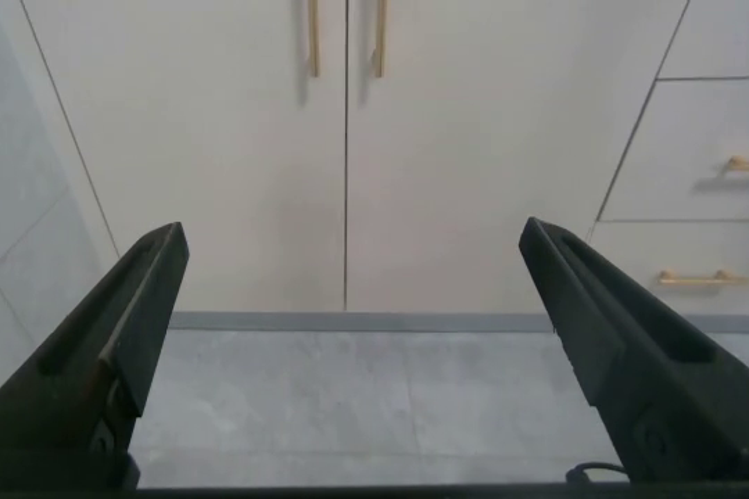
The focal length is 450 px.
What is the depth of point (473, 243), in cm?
75.7
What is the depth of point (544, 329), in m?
0.951
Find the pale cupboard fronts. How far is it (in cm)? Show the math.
Location: (463, 139)
Edges: (350, 155), (620, 155)
Size in the image = 620 - 350 = 270 px
Physical size ≈ 39.6 cm
Depth = focal length × physical size / size in the image = 450 × 39.6 / 270 = 66.0 cm
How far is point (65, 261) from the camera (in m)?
0.743
